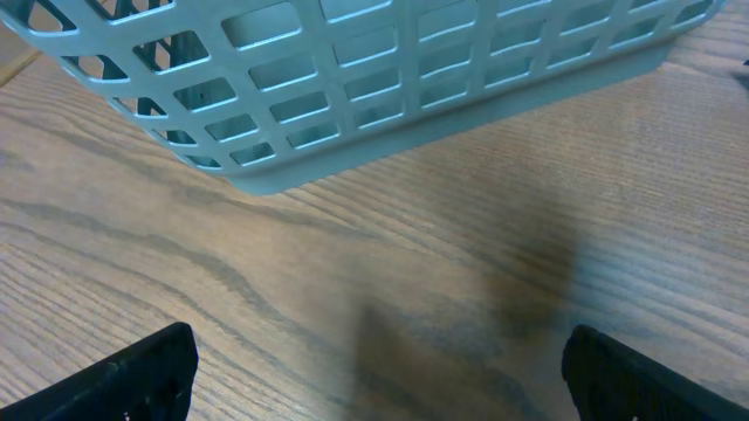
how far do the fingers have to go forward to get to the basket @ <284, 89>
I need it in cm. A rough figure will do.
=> 10 cm
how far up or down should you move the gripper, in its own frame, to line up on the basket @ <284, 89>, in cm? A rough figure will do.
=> up: 5 cm
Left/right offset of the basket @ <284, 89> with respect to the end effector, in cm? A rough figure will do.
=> left: 4 cm
